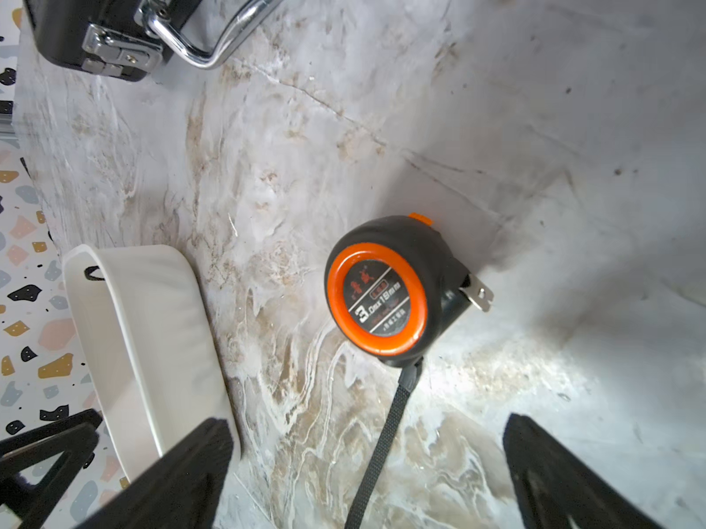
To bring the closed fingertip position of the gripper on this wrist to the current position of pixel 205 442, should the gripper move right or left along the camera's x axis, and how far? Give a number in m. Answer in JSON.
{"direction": "left", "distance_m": 0.046}

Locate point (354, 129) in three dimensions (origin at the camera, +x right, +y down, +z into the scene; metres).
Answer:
(0.001, -0.063, 0.149)

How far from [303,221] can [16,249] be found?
2.593 ft

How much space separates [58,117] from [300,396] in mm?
513

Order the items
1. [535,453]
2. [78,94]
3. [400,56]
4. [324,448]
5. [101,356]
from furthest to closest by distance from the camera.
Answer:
[78,94], [101,356], [324,448], [400,56], [535,453]

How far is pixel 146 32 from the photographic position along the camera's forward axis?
18.9 centimetres

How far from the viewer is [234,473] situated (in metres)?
0.328

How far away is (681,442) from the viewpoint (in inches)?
3.77

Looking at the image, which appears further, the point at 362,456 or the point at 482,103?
the point at 362,456

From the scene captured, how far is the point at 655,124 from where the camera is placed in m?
0.084

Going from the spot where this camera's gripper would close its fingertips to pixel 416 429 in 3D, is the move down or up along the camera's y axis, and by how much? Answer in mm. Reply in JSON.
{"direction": "down", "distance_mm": 36}

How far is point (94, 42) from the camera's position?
0.659 ft

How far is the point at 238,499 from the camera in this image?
0.338m

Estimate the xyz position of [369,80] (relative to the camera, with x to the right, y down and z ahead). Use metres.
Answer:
(0.008, -0.080, 0.139)

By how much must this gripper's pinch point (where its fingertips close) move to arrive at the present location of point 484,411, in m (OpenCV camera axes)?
(0.057, 0.015, 0.042)

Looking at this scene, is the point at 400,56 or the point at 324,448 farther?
the point at 324,448

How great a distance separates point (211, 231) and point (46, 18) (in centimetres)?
14.8

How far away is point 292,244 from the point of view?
0.195 m

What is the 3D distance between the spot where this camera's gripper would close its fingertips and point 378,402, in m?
0.088

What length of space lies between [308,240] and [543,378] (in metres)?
0.138

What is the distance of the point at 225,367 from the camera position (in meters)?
0.289

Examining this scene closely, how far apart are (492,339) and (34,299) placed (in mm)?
875

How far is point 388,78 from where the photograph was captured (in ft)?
0.436

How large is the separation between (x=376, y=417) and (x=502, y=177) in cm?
14.5

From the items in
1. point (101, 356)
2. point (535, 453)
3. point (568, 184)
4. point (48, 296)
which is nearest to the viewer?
point (535, 453)

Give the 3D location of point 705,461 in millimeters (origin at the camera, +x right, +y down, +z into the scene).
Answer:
(118, 61, 93)

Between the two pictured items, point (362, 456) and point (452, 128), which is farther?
point (362, 456)
